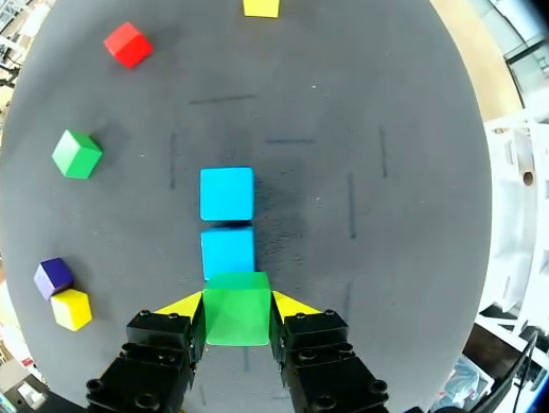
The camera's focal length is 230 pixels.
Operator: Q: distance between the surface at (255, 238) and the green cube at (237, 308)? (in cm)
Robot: 6.9
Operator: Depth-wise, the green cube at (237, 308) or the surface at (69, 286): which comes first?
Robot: green cube at (237, 308)
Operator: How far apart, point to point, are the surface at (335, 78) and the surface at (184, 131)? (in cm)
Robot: 12.6
